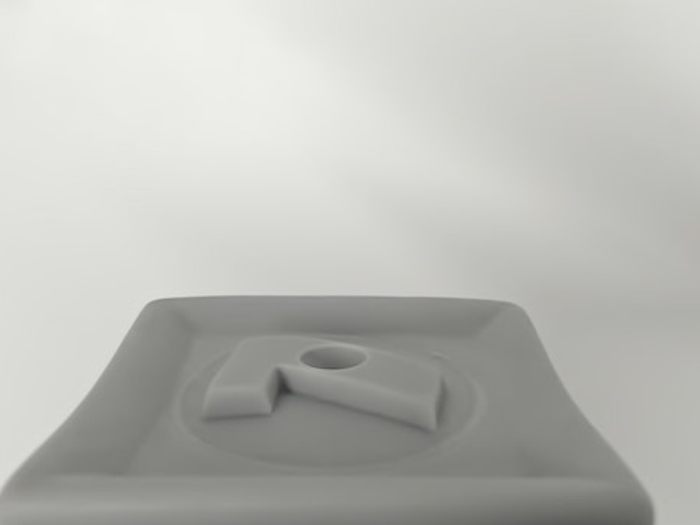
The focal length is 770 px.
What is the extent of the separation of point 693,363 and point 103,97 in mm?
211

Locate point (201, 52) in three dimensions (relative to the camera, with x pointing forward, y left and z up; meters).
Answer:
(0.238, 0.045, 0.063)

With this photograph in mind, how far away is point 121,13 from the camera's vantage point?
0.235 metres

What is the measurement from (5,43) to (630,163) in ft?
0.640

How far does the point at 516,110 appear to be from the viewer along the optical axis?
24.2cm

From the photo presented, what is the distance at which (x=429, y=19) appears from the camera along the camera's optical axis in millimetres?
236

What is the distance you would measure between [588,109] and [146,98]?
5.37 inches

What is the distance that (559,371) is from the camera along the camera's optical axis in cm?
26.4

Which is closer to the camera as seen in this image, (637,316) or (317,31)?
(317,31)

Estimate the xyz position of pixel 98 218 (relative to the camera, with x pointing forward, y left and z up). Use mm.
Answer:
(251, 81, 14)

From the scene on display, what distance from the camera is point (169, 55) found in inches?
9.38

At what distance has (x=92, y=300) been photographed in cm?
25.7

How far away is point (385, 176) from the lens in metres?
0.247

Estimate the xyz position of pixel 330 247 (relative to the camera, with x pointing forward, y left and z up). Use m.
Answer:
(0.253, 0.007, 0.005)

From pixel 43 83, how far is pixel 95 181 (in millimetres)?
33

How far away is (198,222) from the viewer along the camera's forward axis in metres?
0.251

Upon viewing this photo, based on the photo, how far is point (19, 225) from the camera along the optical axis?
0.824ft

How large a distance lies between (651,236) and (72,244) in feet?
0.615

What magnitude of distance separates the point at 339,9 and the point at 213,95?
0.151 feet
